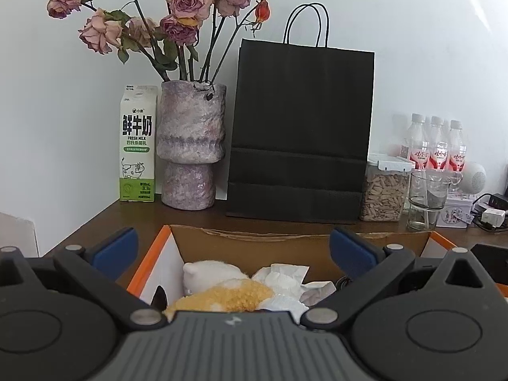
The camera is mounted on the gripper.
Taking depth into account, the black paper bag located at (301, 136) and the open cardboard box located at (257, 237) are 26.3 centimeters apart.
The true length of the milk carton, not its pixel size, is 23.0 centimeters.
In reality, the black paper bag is 24.8 centimeters wide.
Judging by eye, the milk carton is 55.9 centimeters from the camera.
